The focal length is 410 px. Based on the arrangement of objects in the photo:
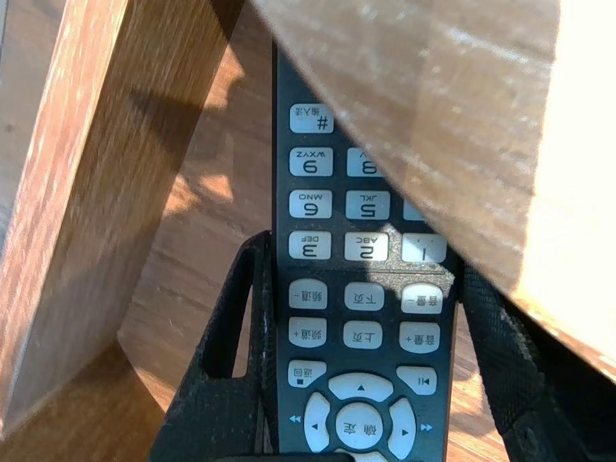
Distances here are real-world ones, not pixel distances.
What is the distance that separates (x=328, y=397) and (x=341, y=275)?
3.1 cm

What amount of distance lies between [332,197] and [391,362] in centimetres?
4.3

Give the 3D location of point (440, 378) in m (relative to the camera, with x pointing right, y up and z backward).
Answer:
(0.032, -0.036, -0.102)

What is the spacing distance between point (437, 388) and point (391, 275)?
0.099 feet

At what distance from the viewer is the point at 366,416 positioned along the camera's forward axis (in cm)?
10.3

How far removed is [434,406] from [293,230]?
0.181 feet

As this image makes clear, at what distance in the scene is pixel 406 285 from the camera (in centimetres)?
10.0

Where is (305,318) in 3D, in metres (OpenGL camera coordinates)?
(-0.001, -0.022, -0.102)

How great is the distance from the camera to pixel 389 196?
0.096m

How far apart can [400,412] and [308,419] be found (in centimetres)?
2.3

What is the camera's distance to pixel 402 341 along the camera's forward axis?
0.336ft

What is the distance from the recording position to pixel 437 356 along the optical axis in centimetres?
10.2

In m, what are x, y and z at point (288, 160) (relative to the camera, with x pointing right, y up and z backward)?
(-0.005, 0.017, -0.097)

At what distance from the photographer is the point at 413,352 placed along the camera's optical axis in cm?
10.2

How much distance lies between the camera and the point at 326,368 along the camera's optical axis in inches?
4.06

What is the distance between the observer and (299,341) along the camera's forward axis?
0.336ft

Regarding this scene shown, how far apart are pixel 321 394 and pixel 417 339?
2.7 centimetres

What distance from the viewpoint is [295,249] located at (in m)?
0.100
